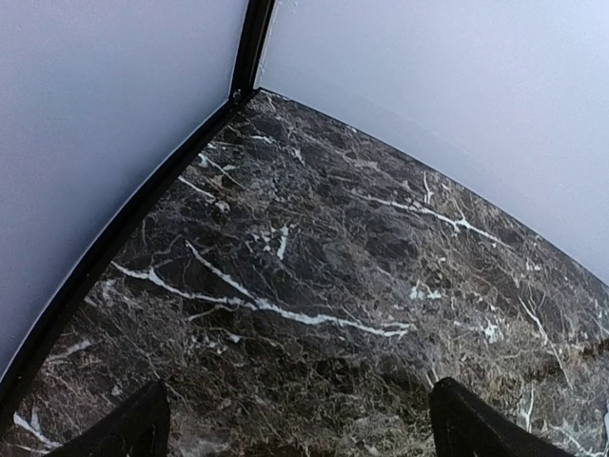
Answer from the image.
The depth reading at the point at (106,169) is 27.6 cm.
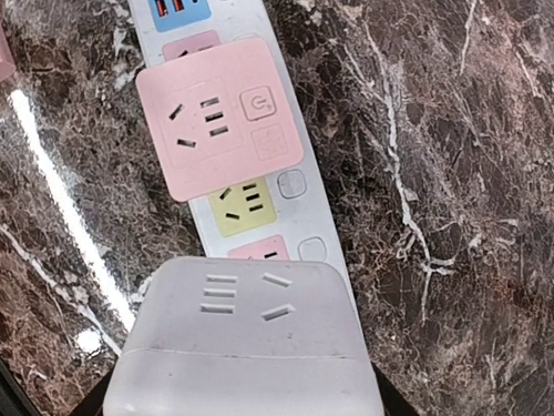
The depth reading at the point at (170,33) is 19.8 cm.
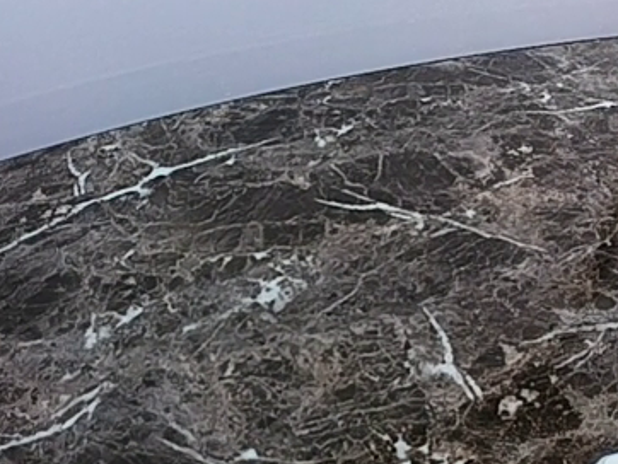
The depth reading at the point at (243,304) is 36.1 cm.
